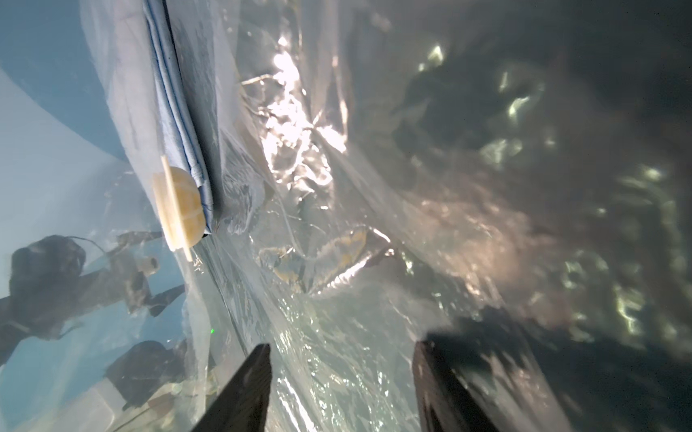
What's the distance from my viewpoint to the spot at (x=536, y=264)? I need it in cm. 6.0 cm
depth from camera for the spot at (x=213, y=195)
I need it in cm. 22.8 cm
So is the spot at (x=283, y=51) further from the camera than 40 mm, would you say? Yes
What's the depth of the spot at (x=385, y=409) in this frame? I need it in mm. 120 mm
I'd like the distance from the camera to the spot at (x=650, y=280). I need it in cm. 4.8 cm
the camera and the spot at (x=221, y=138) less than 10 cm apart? No
